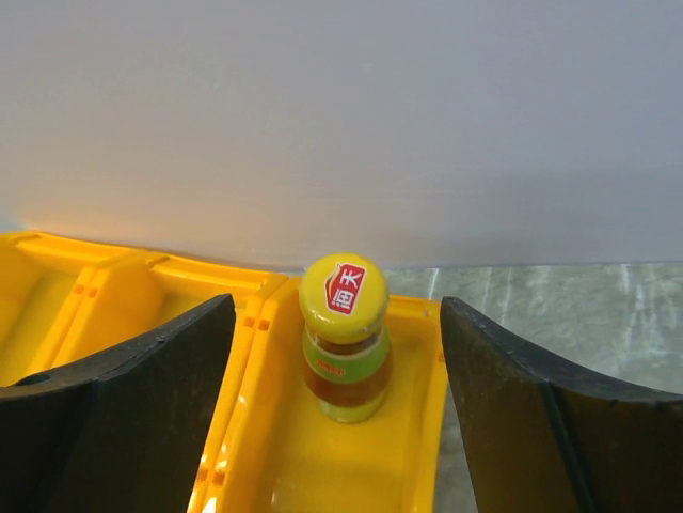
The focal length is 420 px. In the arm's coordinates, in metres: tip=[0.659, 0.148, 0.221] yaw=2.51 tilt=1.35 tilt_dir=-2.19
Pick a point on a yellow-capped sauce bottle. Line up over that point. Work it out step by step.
Yellow-capped sauce bottle: at (343, 341)
Spot straight below the gripper: (334, 306)
Gap right in the picture ≈ 0.002 m
Gap up in the picture ≈ -0.010 m
Picture right, in the arm's axes = (cos(yaw), sin(yaw)) = (cos(2.51), sin(2.51)) = (-0.807, 0.590)
Picture up, in the arm's axes = (-sin(yaw), cos(yaw)) = (-0.590, -0.807)
Move = gap right × picture right + gap up × picture up = 0.002 × (-0.807, 0.590) + (-0.010) × (-0.590, -0.807) = (0.004, 0.009) m
Target = tip + move = (0.659, 0.148) + (0.004, 0.009) = (0.663, 0.157) m
Length of the move = √(0.004² + 0.009²) = 0.010 m
Lined up before moving (within 0.02 m)? 0.010 < 0.02, so yes
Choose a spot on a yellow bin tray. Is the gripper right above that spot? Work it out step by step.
Yellow bin tray: at (252, 429)
Spot straight below the gripper: (334, 306)
Gap right in the picture ≈ -0.061 m
Gap up in the picture ≈ -0.031 m
Picture right, in the arm's axes = (cos(yaw), sin(yaw)) = (cos(2.51), sin(2.51)) = (-0.807, 0.590)
Picture up, in the arm's axes = (-sin(yaw), cos(yaw)) = (-0.590, -0.807)
Move = gap right × picture right + gap up × picture up = -0.061 × (-0.807, 0.590) + (-0.031) × (-0.590, -0.807) = (0.068, -0.011) m
Target = tip + move = (0.659, 0.148) + (0.068, -0.011) = (0.727, 0.137) m
Length of the move = √(0.068² + (-0.011)²) = 0.069 m
Lined up (within 0.02 m)? 0.069 ≥ 0.02, so no
